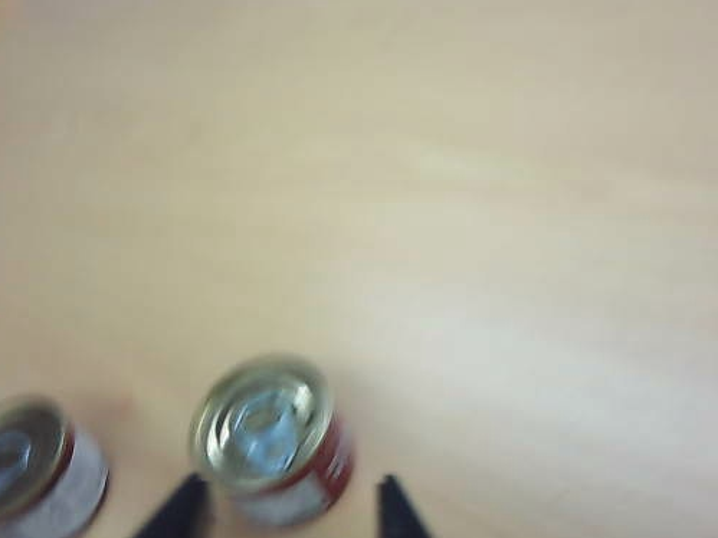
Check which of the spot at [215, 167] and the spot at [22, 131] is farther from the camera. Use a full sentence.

Of the spot at [215, 167] and the spot at [22, 131], the more distant from the viewpoint is the spot at [22, 131].

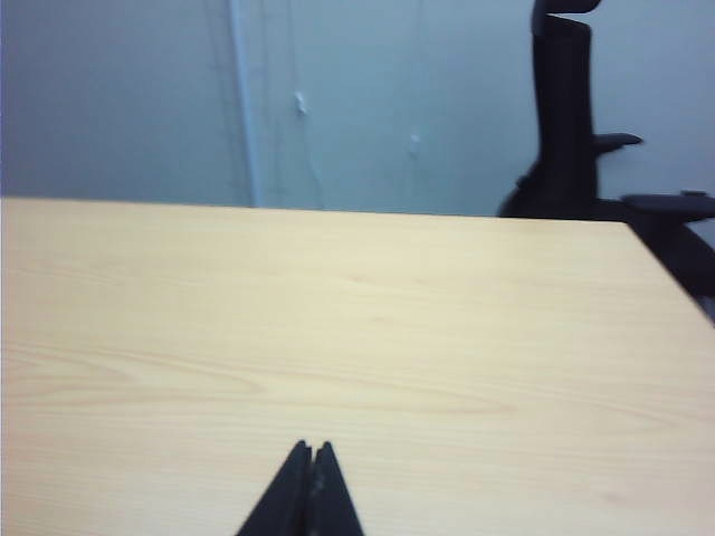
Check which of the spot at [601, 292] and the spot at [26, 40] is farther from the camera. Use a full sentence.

Of the spot at [601, 292] and the spot at [26, 40], the more distant from the viewpoint is the spot at [26, 40].

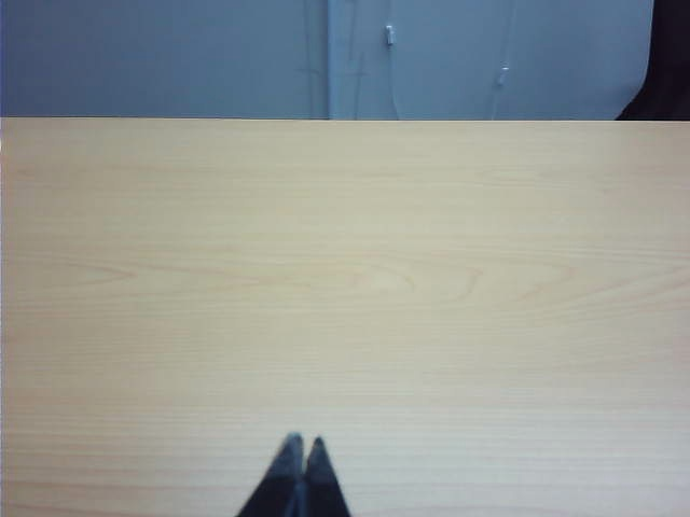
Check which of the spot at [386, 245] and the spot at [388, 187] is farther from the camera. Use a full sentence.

Of the spot at [386, 245] and the spot at [388, 187], the more distant from the viewpoint is the spot at [388, 187].

